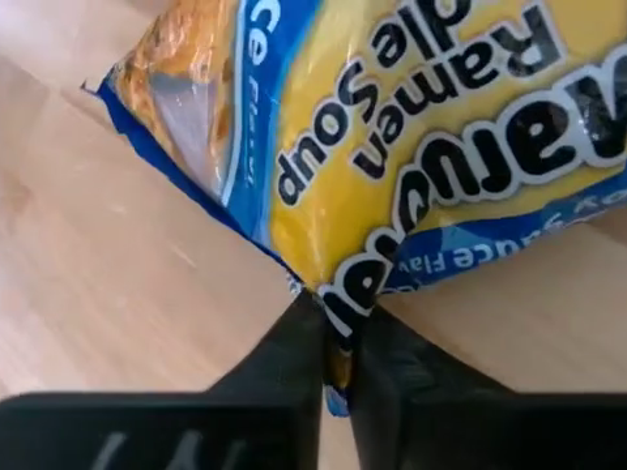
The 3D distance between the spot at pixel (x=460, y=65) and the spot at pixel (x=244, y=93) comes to 4.0 centimeters.
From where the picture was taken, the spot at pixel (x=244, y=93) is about 8.3 centimeters away.
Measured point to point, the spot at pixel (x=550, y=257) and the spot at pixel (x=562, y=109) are 4.3 centimeters apart.
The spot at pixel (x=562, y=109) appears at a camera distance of 6.7 centimeters.
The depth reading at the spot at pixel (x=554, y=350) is 9.7 centimeters.
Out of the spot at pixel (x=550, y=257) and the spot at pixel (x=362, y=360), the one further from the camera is the spot at pixel (x=550, y=257).
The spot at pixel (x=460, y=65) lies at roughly 6.9 centimeters from the camera.
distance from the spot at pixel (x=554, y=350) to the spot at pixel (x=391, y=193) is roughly 5.7 centimeters
